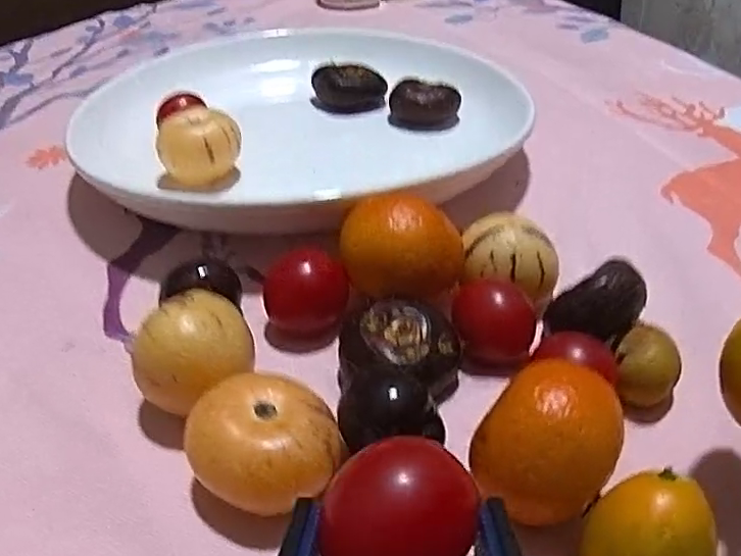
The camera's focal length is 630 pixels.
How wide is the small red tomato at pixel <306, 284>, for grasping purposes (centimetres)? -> 3.1
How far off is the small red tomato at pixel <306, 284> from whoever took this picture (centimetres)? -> 21.8
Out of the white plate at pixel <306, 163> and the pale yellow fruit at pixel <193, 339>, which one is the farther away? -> white plate
